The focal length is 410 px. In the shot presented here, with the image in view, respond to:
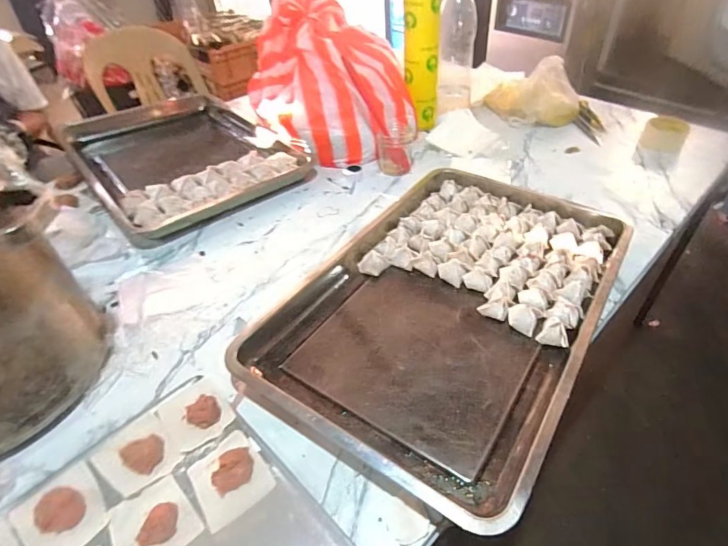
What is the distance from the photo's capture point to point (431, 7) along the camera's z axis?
0.936 meters

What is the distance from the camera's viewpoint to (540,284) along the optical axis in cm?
61.0

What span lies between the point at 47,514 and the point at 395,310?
45.4 cm

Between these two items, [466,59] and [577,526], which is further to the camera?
[466,59]

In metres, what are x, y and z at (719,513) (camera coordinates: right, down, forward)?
(0.965, 0.655, 1.001)

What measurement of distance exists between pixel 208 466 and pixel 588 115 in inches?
45.60

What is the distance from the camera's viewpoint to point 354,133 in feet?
3.144

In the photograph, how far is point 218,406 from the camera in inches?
20.77

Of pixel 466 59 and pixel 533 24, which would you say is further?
pixel 533 24

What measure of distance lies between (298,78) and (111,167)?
18.94 inches

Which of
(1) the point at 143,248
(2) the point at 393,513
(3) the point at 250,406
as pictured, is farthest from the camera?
(1) the point at 143,248

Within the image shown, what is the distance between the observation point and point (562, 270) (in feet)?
2.056

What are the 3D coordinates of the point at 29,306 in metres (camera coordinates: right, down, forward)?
(-0.361, 0.037, 0.486)

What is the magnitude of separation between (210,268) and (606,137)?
3.190 feet

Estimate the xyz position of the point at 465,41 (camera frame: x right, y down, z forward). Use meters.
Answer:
(0.262, -0.585, 1.045)

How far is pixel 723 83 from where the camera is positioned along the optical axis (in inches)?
69.74

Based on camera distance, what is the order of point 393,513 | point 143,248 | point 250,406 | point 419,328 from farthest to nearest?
point 143,248 > point 419,328 > point 250,406 > point 393,513

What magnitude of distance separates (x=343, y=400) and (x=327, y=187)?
1.764ft

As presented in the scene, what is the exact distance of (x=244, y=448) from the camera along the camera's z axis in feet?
1.599

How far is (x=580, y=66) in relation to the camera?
7.154 feet

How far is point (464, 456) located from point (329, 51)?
0.868 metres

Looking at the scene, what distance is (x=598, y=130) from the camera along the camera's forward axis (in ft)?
3.350

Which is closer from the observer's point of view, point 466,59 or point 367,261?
point 367,261
